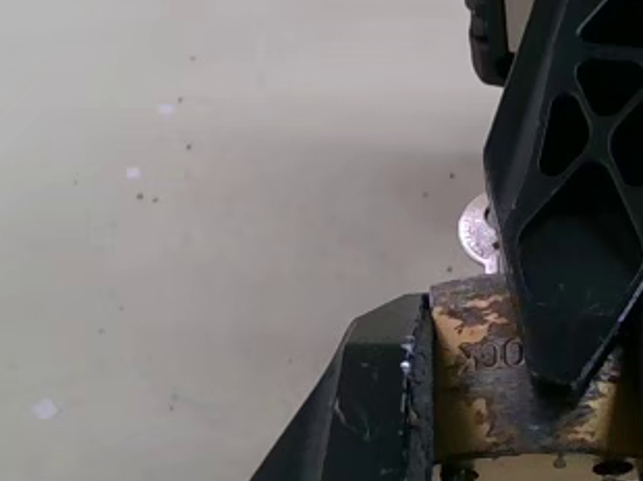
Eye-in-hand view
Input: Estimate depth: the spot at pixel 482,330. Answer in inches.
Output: around 3.5 inches
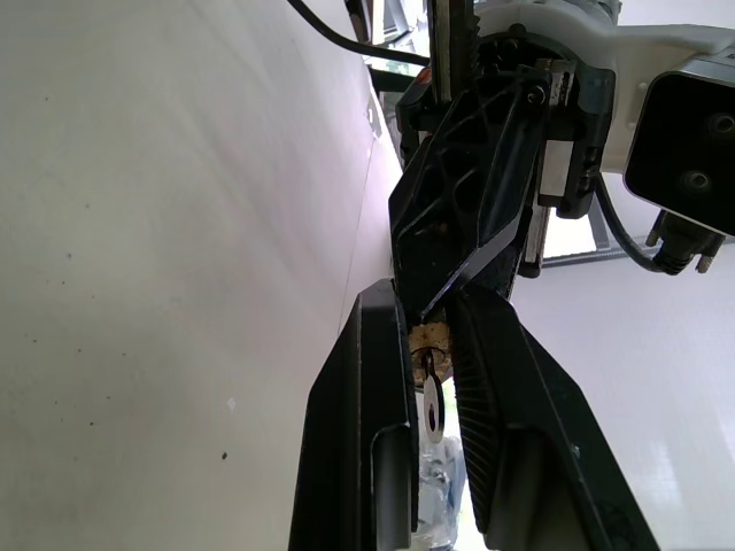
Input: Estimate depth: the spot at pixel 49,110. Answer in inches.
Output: around 6.2 inches
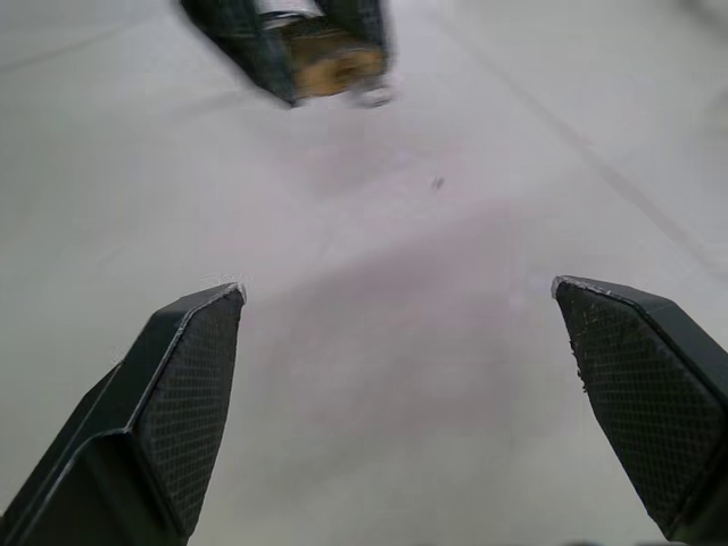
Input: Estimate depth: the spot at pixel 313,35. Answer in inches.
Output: around 4.6 inches
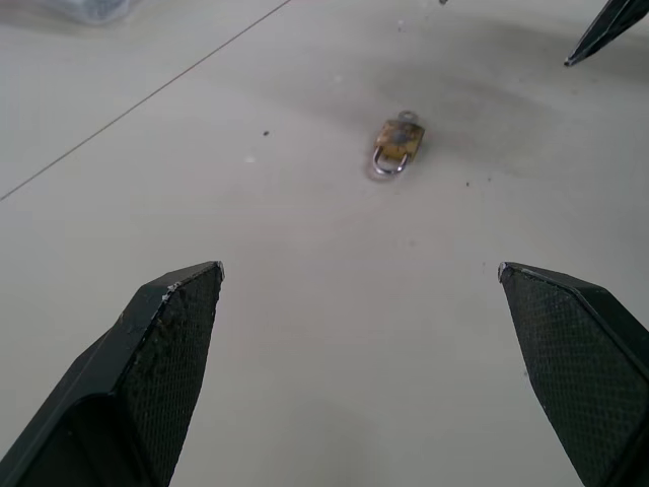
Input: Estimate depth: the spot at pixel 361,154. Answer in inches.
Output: around 8.8 inches
